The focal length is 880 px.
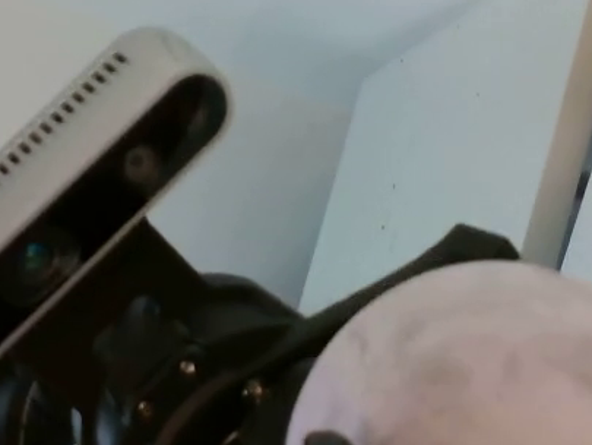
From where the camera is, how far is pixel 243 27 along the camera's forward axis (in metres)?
1.20

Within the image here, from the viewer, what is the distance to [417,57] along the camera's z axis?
1073mm

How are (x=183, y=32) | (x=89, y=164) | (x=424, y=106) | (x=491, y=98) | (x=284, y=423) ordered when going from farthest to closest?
(x=183, y=32) > (x=424, y=106) > (x=491, y=98) > (x=89, y=164) > (x=284, y=423)

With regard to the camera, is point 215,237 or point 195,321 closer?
point 195,321

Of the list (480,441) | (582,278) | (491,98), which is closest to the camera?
(480,441)

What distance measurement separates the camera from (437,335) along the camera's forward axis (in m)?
0.11

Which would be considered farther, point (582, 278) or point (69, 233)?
point (582, 278)

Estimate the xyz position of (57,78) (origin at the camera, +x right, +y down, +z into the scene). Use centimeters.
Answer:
(-34.5, -20.8, 129.2)

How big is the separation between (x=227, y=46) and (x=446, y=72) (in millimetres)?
413

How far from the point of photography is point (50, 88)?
1.29 meters

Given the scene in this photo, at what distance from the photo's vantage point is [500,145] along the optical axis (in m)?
0.81

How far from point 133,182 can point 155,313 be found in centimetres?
3.7

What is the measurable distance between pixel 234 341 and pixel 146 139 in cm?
5.1

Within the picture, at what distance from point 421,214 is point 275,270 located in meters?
0.58

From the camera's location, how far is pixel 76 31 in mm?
1297

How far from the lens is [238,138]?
142.5 centimetres

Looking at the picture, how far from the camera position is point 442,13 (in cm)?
99.8

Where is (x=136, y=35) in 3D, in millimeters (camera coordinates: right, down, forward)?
(-37, -43, 205)

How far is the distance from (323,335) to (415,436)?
3.65 inches

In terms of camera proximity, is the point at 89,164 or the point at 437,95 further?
the point at 437,95

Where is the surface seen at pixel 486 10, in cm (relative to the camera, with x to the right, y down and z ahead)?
(19.4, -21.5, 92.5)

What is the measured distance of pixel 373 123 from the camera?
1.15 metres

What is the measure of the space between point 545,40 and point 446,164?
0.16 metres
